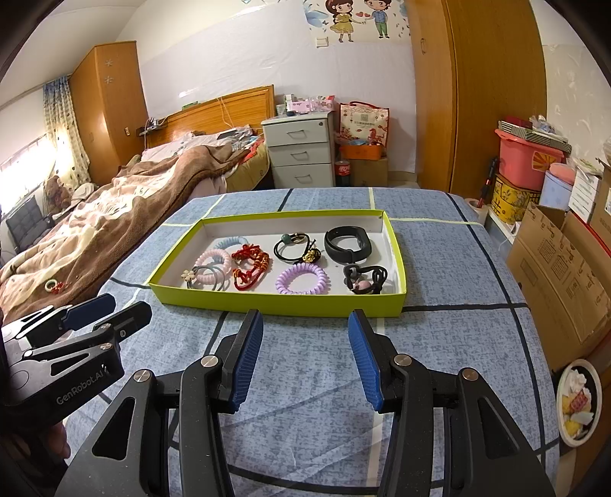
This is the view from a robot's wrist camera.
pixel [345, 132] observed depth (millimetres) ... 1446
relative depth pixel [176, 247] wrt pixel [386, 389] (millimetres) ... 221
spatial distance pixel [176, 247] to pixel [265, 255] (millimetres) ... 128
